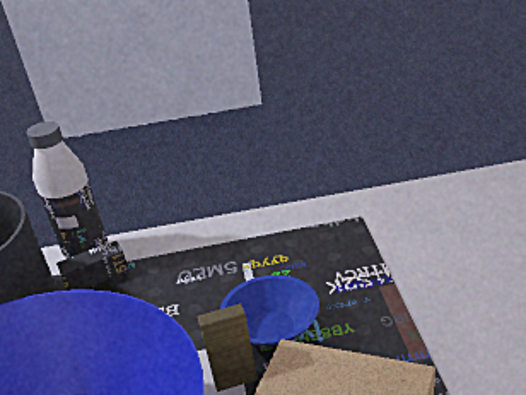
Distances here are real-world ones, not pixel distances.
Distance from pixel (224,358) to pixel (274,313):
0.09 m
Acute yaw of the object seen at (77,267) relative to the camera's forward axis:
68 deg
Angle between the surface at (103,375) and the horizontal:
52 deg
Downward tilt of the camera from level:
33 deg
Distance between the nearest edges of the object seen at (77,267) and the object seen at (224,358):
0.19 m
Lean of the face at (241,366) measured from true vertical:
0 deg
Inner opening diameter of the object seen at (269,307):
0.08 m
